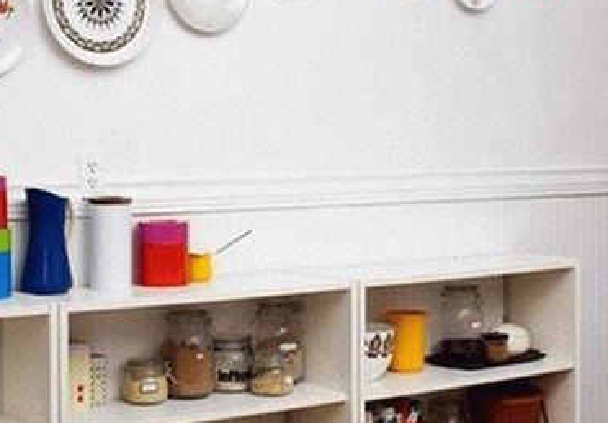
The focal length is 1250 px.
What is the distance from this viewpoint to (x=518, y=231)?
3.96 meters

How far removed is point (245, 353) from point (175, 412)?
11.8 inches

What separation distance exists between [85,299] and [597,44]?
2.14m

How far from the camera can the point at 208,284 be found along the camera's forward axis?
3.10 meters

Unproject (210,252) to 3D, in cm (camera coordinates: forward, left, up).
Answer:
(328, 25, -11)

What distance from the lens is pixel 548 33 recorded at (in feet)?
13.2

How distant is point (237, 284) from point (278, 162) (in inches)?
18.5

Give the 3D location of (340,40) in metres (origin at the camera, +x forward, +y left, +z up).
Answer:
(3.54, -0.10, 0.49)

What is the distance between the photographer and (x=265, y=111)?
3.40m

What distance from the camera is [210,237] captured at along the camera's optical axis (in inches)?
130

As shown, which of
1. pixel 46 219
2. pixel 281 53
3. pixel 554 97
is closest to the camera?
pixel 46 219

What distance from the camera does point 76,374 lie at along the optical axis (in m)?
2.95

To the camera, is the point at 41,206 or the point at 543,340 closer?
the point at 41,206

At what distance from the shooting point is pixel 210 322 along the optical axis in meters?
3.21

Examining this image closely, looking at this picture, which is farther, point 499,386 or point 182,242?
point 499,386

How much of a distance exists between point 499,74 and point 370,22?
21.0 inches

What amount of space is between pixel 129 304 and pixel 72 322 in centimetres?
33

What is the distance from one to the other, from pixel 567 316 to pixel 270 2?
1247mm

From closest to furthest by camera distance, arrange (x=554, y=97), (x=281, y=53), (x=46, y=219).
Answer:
(x=46, y=219), (x=281, y=53), (x=554, y=97)

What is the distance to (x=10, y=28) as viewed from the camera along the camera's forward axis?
9.75 ft

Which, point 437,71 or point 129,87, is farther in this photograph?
point 437,71

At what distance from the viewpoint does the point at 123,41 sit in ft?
10.3

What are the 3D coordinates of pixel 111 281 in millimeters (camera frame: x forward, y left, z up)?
(2981, 455, -166)
